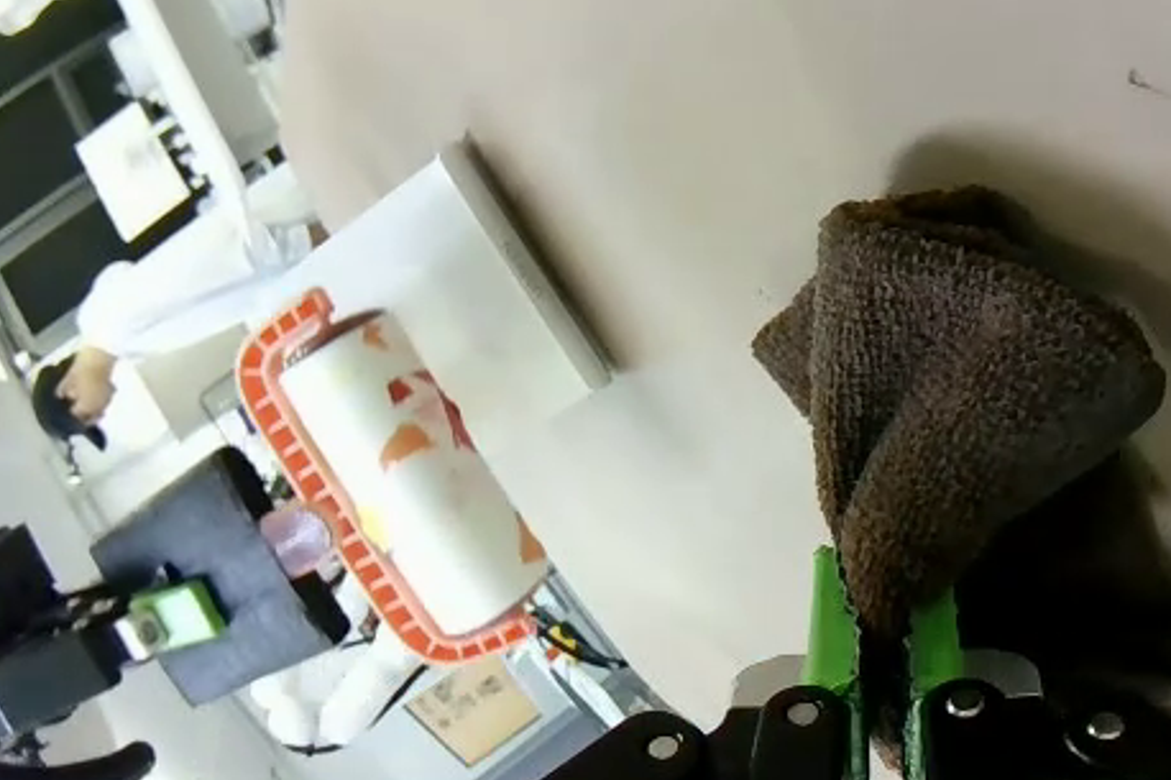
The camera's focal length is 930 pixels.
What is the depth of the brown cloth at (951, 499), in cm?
12.5
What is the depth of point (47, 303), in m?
4.647
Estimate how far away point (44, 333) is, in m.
4.642
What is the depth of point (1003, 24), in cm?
12.3
